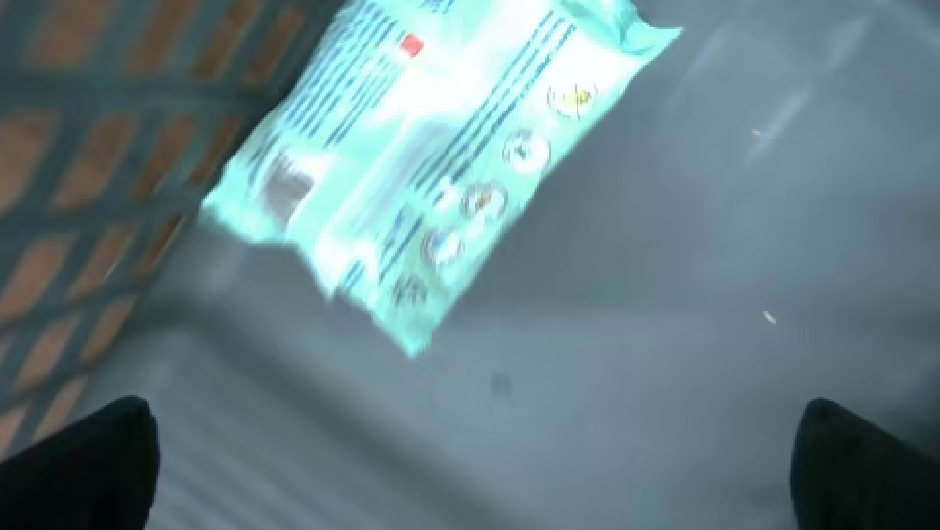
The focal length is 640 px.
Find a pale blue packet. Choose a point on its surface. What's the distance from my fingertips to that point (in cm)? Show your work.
Where the fingertips would meet: pixel (459, 435), depth ≈ 9.5 cm
Pale blue packet: pixel (487, 45), depth ≈ 17.5 cm
Ahead = object depth - fingertip depth = 17.5 - 9.5 = 8.0 cm
Right of the fingertips ≈ 0.7 cm
Down from the fingertips ≈ -7.9 cm
Total distance = √(ahead² + right² + down²) = √(8.0² + 0.7² + (-7.9)²) = 11.3 cm
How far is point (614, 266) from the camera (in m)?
0.208
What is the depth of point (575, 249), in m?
0.209
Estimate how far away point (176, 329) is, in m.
0.229
